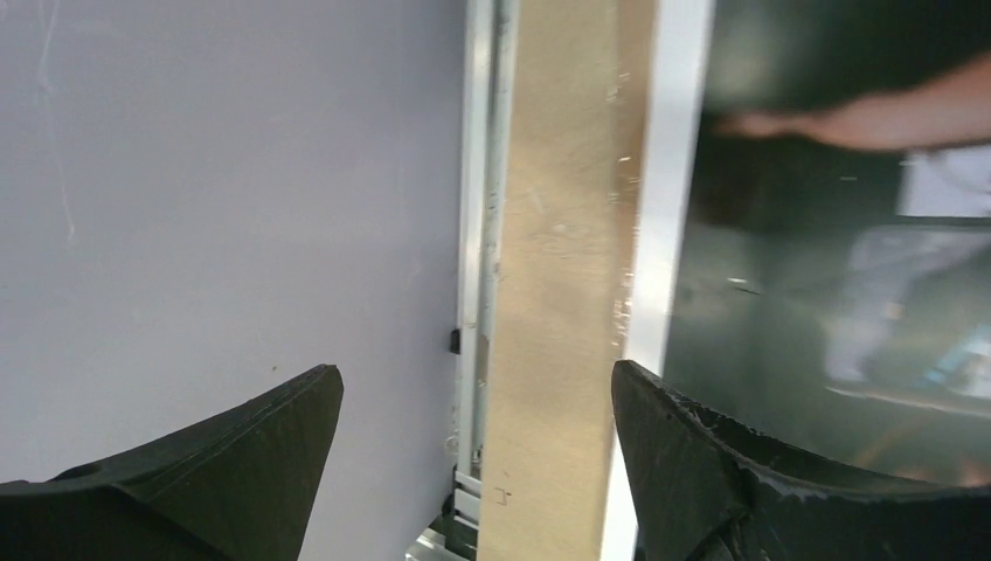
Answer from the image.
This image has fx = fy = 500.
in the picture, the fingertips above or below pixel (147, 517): above
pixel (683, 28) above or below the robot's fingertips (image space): above
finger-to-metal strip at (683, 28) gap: 132mm
